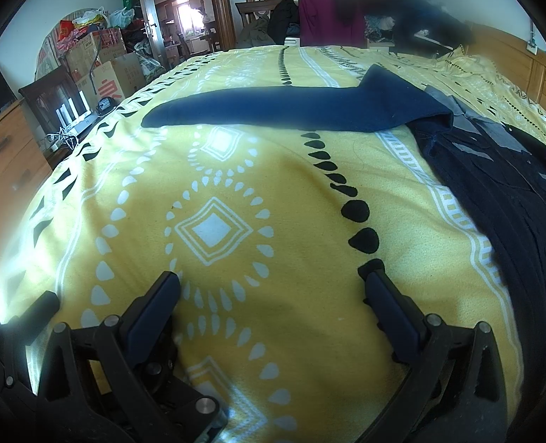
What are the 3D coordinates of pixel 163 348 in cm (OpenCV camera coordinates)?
(-5.3, 6.2, 8.2)

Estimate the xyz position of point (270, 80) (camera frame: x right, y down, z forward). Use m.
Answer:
(-0.005, -0.277, 0.360)

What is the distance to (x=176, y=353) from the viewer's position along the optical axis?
0.09m

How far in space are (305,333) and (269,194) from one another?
0.09 metres

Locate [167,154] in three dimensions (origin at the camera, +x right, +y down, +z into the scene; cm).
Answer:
(-11.0, -7.0, 20.0)

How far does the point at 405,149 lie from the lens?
7.36 inches

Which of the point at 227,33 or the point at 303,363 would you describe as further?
the point at 227,33

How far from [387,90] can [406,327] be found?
296 mm

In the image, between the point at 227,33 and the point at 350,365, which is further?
the point at 227,33

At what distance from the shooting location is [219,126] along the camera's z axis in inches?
7.86

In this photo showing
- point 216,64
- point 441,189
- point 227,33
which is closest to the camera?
point 441,189

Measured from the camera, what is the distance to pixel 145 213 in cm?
14.6

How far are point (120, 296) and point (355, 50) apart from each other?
1281mm

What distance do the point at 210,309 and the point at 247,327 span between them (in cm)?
2.1

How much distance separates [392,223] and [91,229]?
230 mm

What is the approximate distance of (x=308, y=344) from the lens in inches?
3.35

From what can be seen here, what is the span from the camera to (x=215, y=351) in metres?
0.09

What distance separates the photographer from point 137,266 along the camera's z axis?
11.9 cm

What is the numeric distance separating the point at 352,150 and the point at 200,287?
170 mm

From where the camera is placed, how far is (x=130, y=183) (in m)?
0.17

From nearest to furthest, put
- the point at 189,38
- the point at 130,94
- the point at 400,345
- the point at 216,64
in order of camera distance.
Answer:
the point at 400,345 → the point at 216,64 → the point at 130,94 → the point at 189,38

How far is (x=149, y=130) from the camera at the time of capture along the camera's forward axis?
0.854ft

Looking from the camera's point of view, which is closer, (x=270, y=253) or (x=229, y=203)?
(x=270, y=253)
